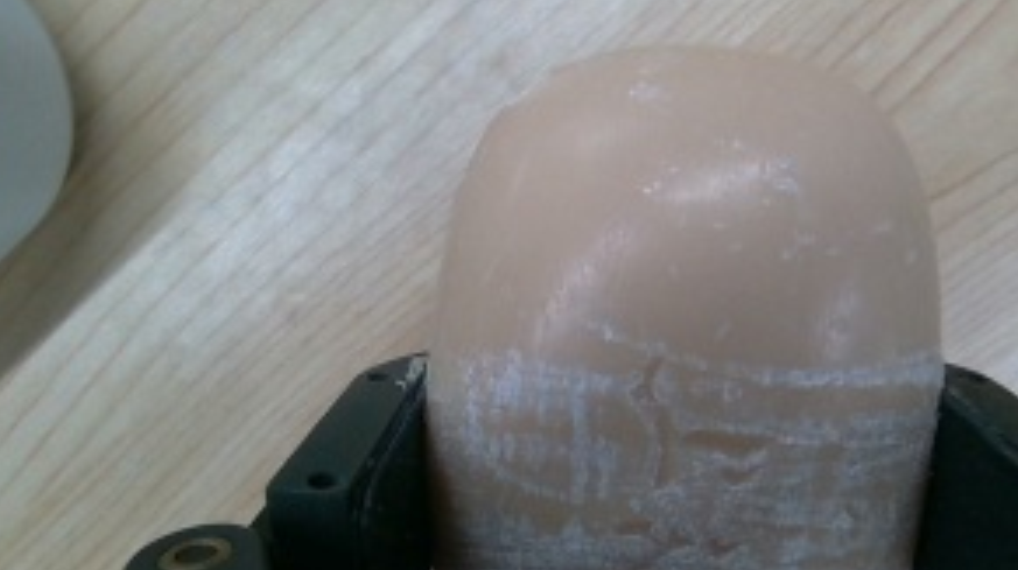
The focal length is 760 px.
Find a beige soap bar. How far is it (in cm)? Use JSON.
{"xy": [687, 365], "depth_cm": 6.2}
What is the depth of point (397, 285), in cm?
11.9
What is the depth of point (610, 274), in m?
0.061
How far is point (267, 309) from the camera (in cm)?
12.1
